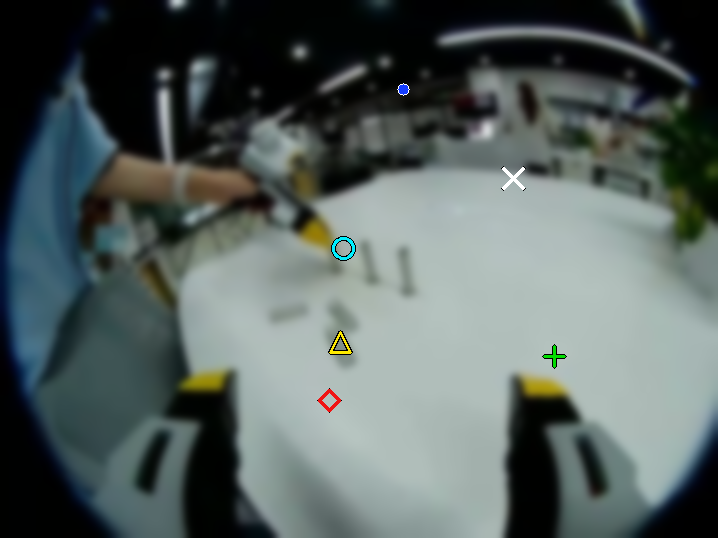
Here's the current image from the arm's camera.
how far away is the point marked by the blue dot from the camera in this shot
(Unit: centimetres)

436.5

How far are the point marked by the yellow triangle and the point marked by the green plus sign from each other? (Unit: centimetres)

20.4

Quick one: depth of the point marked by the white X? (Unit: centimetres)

74.5

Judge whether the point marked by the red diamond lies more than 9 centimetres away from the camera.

yes

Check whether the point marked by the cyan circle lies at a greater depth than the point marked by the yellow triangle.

yes

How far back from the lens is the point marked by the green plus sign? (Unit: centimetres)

15.4

